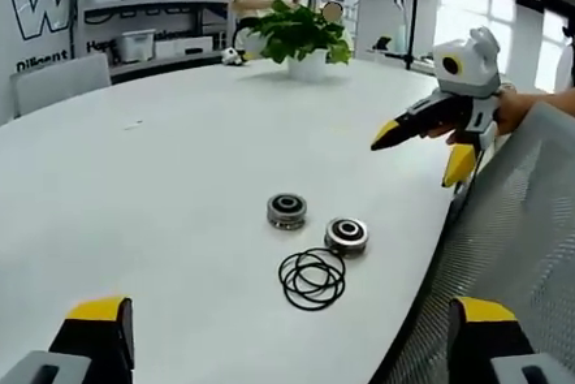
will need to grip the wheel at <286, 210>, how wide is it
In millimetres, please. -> 40 mm
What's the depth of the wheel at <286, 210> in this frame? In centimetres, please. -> 27.9 cm
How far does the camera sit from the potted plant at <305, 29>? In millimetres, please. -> 853 mm
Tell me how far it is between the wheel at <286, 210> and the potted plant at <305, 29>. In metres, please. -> 0.793 m
